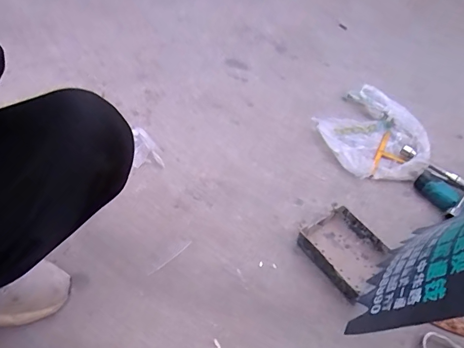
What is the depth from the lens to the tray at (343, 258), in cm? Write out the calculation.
Edge pixels: (307, 226), (367, 290)
Real size across the view ≈ 16.8 cm
Size in the image = √((367 - 307)² + (290 - 226)²) = 88 px
Focal length ≈ 380 px
Distance = focal length · real size / size in the image = 380 · 16.8 / 88 = 72.5 cm
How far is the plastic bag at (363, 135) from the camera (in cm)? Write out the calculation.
Edge pixels: (349, 92), (411, 180)
Real size across the view ≈ 27.9 cm
Size in the image = √((411 - 349)² + (180 - 92)²) = 108 px
Distance = focal length · real size / size in the image = 380 · 27.9 / 108 = 98.2 cm
